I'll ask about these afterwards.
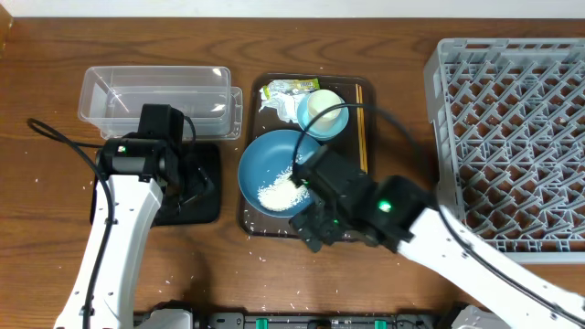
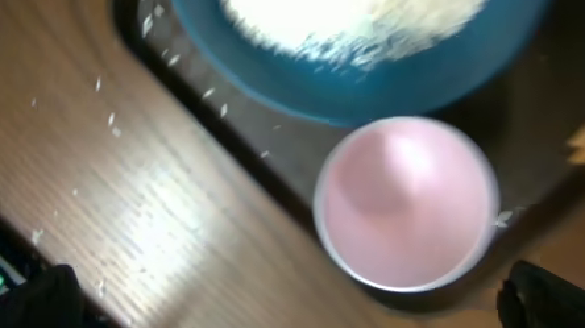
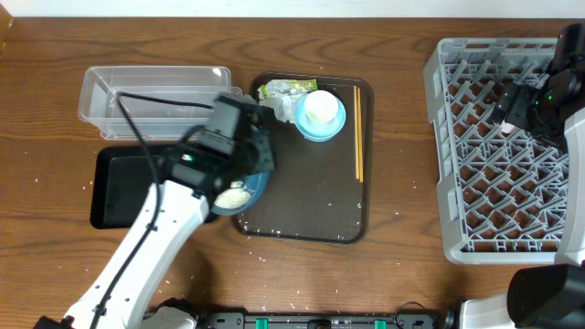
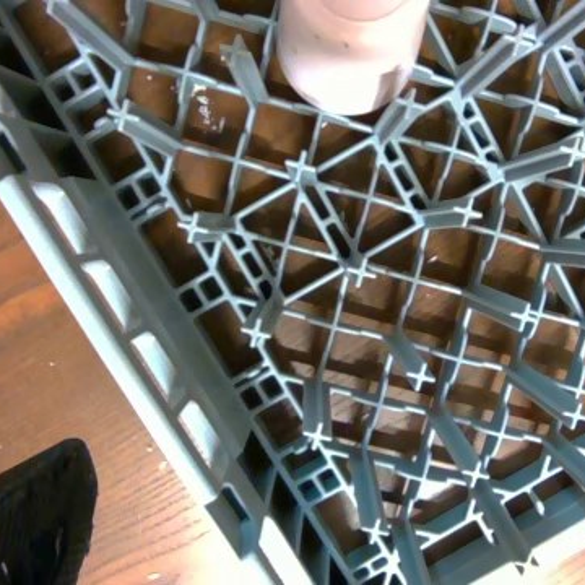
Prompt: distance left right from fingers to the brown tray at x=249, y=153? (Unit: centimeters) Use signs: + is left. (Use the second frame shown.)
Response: +2.3

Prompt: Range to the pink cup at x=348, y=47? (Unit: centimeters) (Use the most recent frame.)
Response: 20.8

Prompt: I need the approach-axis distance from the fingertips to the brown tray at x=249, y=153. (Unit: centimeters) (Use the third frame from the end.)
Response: 17.4

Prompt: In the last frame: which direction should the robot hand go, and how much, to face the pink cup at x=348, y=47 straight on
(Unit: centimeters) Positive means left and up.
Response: (-0.1, +7.2)

